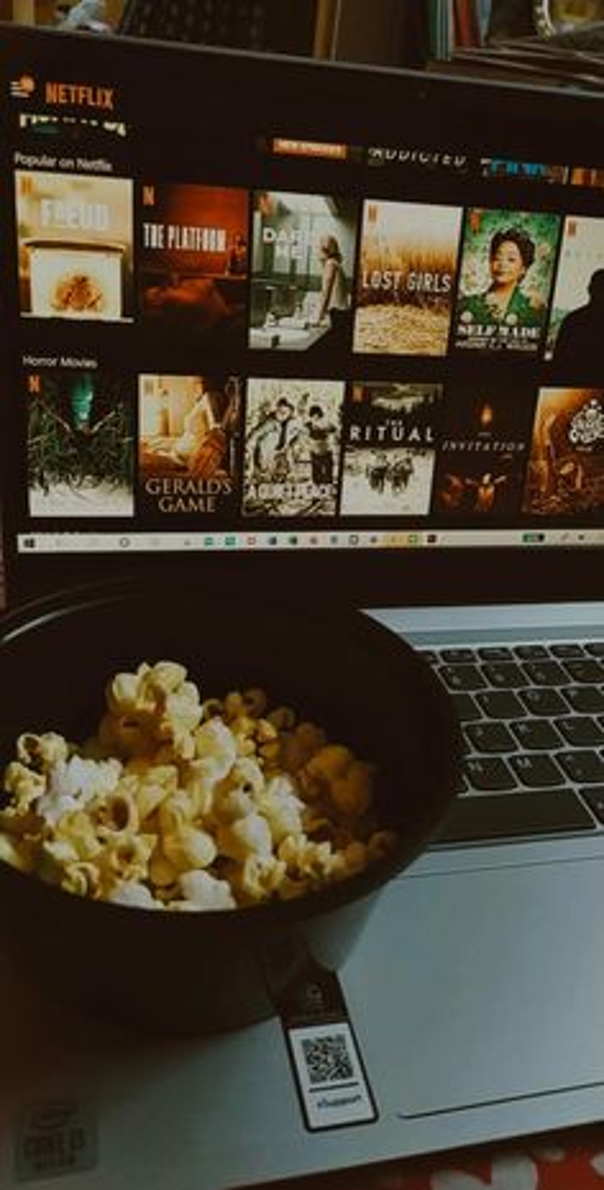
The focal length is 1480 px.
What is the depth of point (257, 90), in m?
0.513
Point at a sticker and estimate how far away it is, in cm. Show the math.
Location: (326, 1053)
Endpoints: (305, 966), (341, 1127)
Span in pixels = √((341 - 305)² + (1127 - 966)²) = 165 px
True span ≈ 4.7 cm
Depth = focal length · true span / span in pixels = 1480 · 4.7 / 165 = 42.2 cm
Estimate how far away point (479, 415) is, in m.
0.594
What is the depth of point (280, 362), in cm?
56.1
